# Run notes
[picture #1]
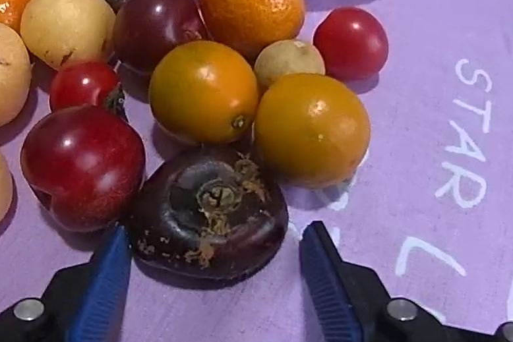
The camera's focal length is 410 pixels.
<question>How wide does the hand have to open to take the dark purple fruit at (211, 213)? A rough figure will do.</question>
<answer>Approx. 2in.</answer>
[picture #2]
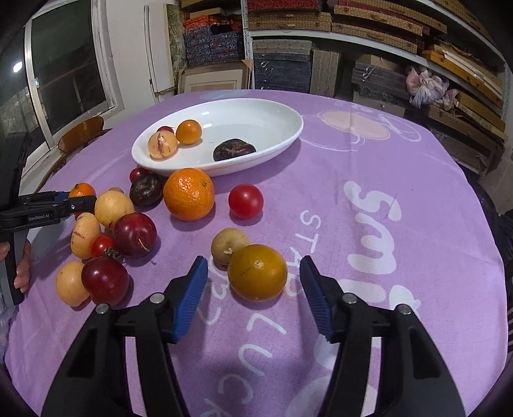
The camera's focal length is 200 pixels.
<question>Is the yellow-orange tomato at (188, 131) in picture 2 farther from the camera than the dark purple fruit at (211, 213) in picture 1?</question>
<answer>Yes.</answer>
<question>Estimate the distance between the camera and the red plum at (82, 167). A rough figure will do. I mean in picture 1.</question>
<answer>Approx. 5in.</answer>
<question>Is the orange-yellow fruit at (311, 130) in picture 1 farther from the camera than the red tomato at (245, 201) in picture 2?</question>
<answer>No.</answer>
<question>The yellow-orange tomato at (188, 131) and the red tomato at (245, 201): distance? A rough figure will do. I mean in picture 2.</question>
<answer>Approx. 6in.</answer>
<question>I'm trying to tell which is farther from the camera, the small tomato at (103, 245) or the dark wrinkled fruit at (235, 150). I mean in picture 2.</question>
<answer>The dark wrinkled fruit.</answer>
